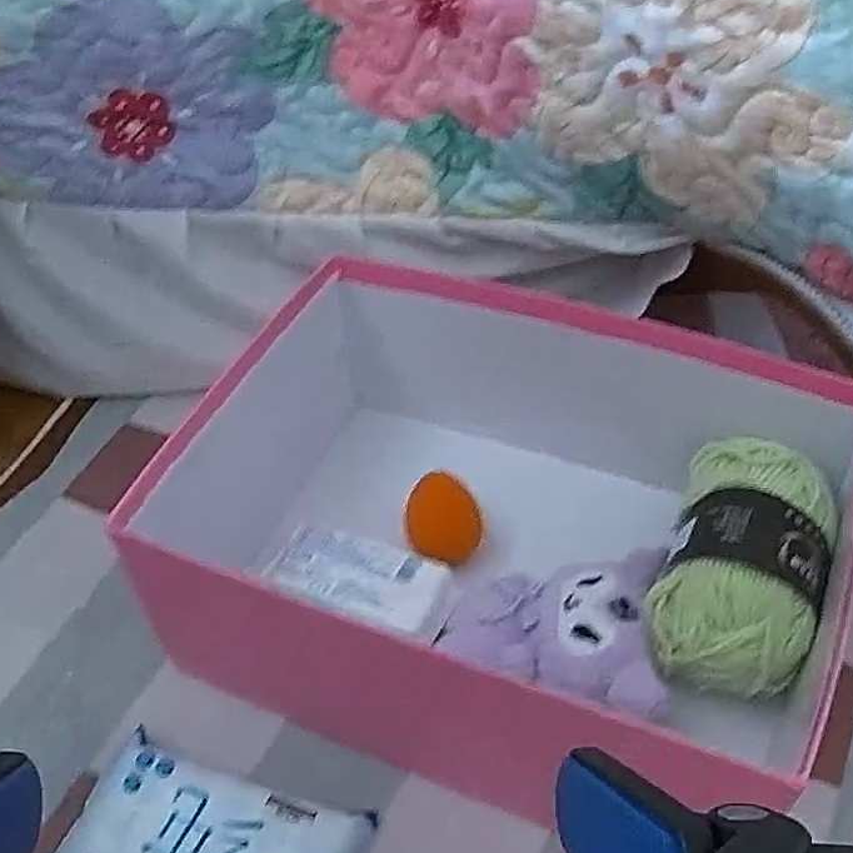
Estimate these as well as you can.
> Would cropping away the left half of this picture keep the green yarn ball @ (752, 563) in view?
Yes.
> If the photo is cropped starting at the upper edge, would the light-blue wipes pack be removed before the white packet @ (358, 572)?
No.
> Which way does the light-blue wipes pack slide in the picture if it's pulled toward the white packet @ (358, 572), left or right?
Right.
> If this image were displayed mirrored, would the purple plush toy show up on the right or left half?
Left.
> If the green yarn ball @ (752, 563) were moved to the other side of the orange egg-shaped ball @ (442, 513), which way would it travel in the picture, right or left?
Left.
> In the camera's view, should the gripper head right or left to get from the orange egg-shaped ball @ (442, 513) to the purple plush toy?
Right.
